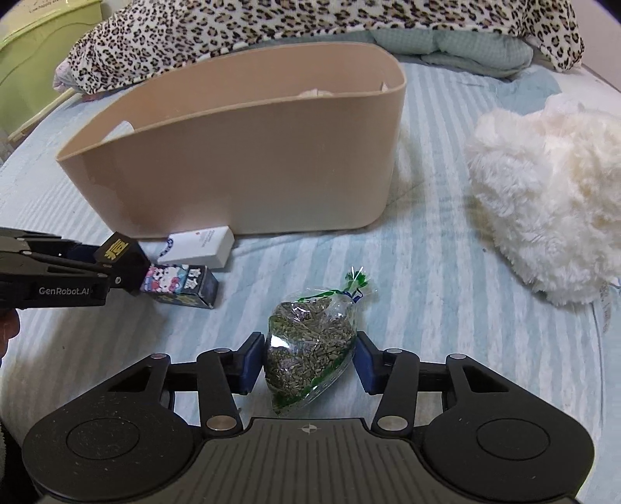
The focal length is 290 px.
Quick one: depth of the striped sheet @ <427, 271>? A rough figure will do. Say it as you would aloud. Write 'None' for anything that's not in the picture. eight inches
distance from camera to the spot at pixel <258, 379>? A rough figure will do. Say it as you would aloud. seven inches
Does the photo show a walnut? no
